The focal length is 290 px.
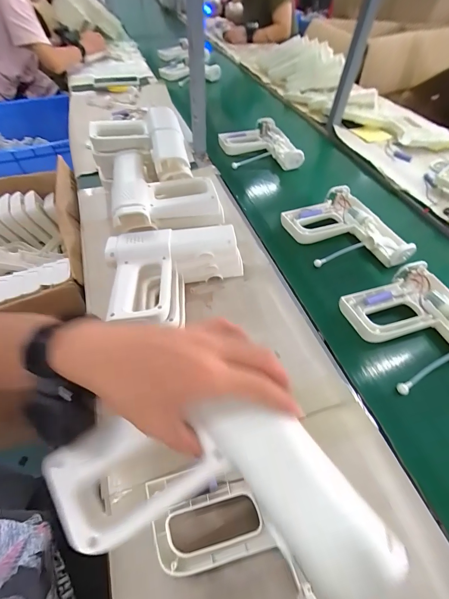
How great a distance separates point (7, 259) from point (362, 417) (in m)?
0.754

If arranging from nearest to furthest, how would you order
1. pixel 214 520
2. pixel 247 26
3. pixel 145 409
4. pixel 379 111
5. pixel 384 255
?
1. pixel 145 409
2. pixel 214 520
3. pixel 384 255
4. pixel 379 111
5. pixel 247 26

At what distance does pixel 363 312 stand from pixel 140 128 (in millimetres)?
550

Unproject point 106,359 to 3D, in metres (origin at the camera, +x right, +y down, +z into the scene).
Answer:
(-0.080, 0.041, 0.198)

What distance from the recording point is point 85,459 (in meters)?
0.233

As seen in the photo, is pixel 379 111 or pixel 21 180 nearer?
pixel 21 180

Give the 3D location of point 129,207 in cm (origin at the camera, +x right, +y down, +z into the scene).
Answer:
(-15.1, -14.6, 46.8)

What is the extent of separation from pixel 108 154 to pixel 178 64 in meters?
1.044

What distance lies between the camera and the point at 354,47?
75.2 centimetres

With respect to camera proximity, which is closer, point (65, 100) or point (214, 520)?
point (214, 520)

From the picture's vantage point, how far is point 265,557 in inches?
12.05

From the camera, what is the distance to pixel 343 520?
195 millimetres

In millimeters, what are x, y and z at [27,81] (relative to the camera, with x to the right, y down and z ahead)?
(-886, -979, 1316)

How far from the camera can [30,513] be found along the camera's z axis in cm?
31.6

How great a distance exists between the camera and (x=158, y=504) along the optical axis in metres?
0.212

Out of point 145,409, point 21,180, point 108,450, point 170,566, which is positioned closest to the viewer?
point 145,409

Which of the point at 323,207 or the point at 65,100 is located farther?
the point at 65,100

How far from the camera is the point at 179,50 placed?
1302mm

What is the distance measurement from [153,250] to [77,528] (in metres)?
0.344

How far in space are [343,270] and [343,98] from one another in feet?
1.984

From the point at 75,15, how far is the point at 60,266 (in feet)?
5.818

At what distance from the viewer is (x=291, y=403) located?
0.221m

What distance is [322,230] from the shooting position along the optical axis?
1.944 feet
